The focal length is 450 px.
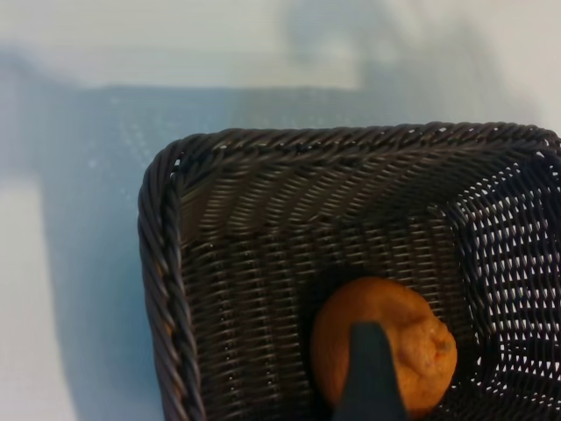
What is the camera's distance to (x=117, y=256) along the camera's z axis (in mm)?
251

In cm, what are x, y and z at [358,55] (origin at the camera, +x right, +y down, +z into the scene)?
(5.8, -11.4, 36.0)

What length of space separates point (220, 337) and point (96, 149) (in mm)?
127

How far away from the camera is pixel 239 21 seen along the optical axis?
311mm

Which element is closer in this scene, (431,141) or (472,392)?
(431,141)

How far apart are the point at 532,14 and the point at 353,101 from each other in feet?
0.930

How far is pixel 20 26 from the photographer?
24.4cm

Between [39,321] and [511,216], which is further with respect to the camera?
[511,216]

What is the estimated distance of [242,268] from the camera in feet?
0.907

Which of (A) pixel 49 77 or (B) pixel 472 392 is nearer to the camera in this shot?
(A) pixel 49 77

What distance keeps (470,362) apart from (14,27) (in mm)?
367

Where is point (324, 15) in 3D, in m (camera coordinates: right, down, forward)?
(0.029, -0.141, 0.349)

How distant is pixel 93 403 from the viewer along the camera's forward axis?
0.234 m

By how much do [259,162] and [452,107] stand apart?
26.4 cm

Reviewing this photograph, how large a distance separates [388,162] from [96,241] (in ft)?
0.538

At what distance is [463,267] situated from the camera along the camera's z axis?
352 mm

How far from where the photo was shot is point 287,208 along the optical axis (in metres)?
0.269

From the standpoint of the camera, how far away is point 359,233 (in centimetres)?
31.7

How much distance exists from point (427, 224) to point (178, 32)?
222 millimetres

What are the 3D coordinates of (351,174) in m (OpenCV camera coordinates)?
(0.036, -0.014, 0.247)

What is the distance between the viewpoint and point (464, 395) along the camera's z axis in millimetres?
322
